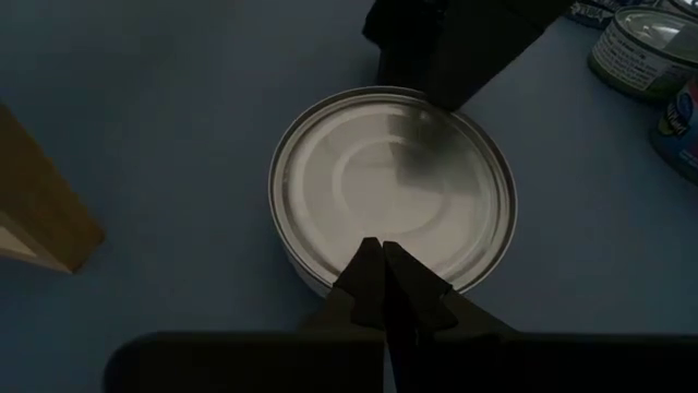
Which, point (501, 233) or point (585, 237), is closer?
point (501, 233)

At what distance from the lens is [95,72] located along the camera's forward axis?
0.174 meters

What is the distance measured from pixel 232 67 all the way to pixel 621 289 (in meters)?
0.204

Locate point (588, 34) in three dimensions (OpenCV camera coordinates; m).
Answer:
(0.171, -0.119, 0.252)

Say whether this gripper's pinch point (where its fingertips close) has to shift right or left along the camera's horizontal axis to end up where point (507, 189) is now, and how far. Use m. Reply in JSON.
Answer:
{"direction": "right", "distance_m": 0.042}

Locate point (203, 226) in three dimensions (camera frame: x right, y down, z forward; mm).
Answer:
(-54, 10, 129)

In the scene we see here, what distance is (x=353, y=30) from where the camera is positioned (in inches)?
8.72

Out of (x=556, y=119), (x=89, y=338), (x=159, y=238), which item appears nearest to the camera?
(x=89, y=338)

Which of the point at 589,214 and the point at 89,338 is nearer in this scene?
the point at 89,338

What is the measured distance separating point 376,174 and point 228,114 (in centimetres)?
8.4

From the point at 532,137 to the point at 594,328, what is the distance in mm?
95

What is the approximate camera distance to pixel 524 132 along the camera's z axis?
0.182 meters

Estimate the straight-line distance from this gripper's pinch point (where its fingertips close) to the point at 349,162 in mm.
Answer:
36

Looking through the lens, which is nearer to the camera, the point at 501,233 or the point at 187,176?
the point at 501,233

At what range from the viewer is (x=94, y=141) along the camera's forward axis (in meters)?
0.148

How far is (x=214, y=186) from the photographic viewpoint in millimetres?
140

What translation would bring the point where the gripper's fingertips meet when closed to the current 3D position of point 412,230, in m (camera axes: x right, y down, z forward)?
(0.010, -0.009, 0.006)

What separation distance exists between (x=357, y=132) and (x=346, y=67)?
0.087 meters

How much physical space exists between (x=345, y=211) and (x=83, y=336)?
87mm

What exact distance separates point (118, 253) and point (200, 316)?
0.037 m

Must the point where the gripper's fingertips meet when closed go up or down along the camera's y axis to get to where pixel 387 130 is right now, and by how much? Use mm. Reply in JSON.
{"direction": "up", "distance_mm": 44}

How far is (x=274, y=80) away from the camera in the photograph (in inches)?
7.19

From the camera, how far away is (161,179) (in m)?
0.140

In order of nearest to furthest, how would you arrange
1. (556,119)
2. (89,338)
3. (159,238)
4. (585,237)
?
1. (89,338)
2. (159,238)
3. (585,237)
4. (556,119)

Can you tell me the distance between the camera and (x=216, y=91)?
0.174 m

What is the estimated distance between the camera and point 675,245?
0.492 ft

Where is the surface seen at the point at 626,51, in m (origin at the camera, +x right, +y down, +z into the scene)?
(0.167, -0.089, 0.211)
